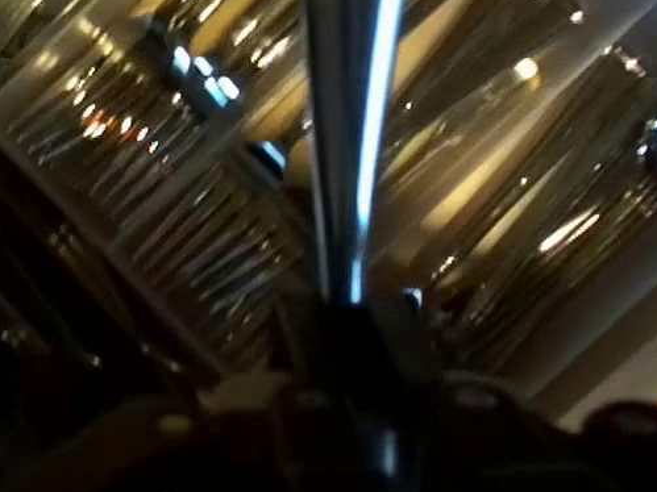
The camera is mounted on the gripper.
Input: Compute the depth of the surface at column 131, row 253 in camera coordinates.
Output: 14.8 in
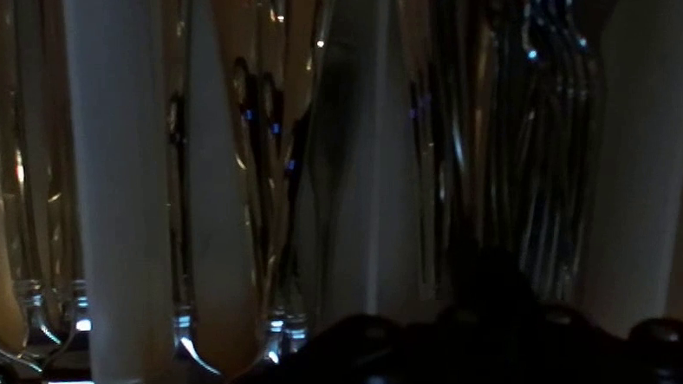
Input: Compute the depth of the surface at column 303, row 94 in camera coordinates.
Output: 7.2 in
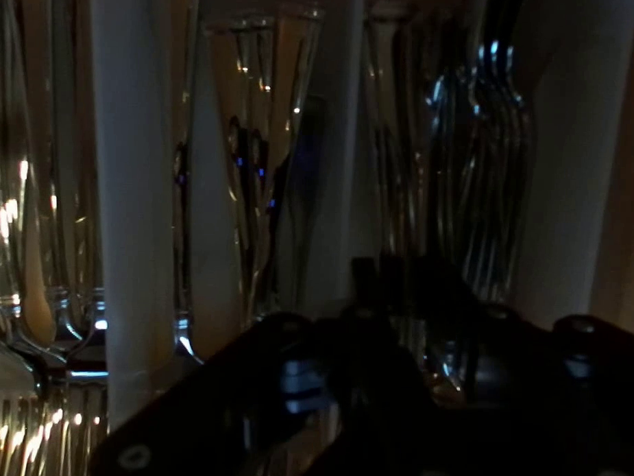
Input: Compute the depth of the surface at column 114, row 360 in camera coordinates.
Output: 6.7 in
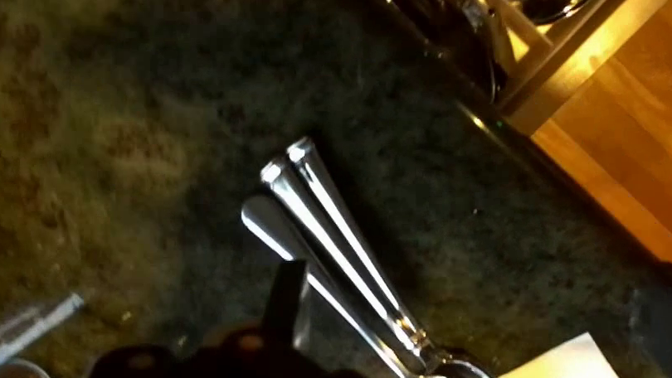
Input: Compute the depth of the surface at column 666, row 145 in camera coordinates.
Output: 43.5 in
